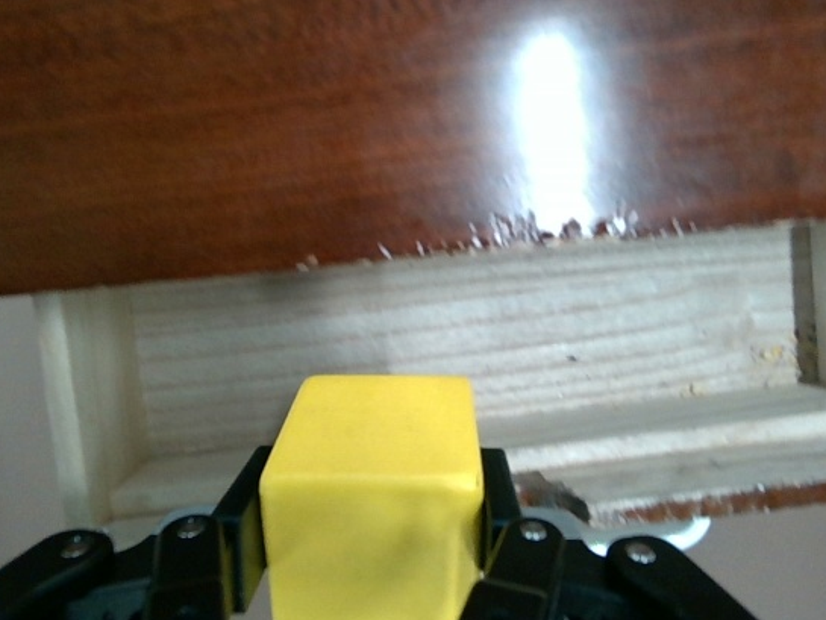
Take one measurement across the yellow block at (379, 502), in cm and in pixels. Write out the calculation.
Real size ≈ 4.8 cm
Endpoints: (261, 502), (481, 502)
Size in the image = 481 - 261 = 220 px
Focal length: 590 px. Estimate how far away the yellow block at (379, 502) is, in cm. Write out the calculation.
Depth = focal length × real size / size in the image = 590 × 4.8 / 220 = 12.9 cm
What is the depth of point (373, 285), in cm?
25.6
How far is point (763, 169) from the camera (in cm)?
17.4
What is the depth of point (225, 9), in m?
0.17
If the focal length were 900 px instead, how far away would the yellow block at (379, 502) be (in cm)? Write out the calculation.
Depth = focal length × real size / size in the image = 900 × 4.8 / 220 = 19.6 cm
